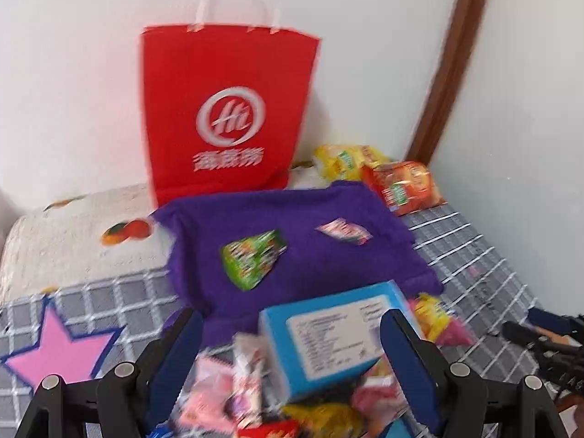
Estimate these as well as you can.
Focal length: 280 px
> From one position equally far from both, which of the green snack packet @ (249, 258) or the red paper bag @ (226, 92) would still fit entirely in the frame at a tighter zoom?
the green snack packet
> If this picture were projected onto a translucent screen, which side would the bed cover @ (483, 289) be on for someone watching from behind it: right or left?
left
